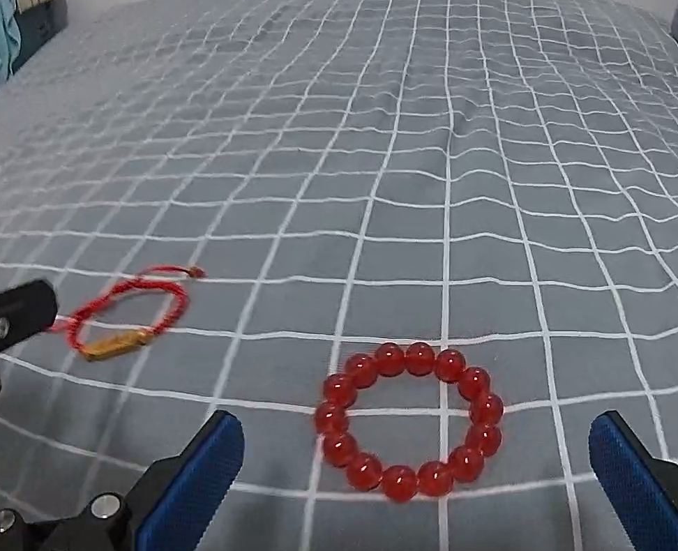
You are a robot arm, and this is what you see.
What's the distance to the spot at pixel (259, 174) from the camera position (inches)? 12.5 in
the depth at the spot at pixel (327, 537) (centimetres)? 13.3 cm
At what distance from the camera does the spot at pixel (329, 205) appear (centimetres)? 27.9 cm
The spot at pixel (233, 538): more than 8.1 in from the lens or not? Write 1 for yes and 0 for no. 0
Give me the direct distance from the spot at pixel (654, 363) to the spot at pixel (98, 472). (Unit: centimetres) 26.6 cm
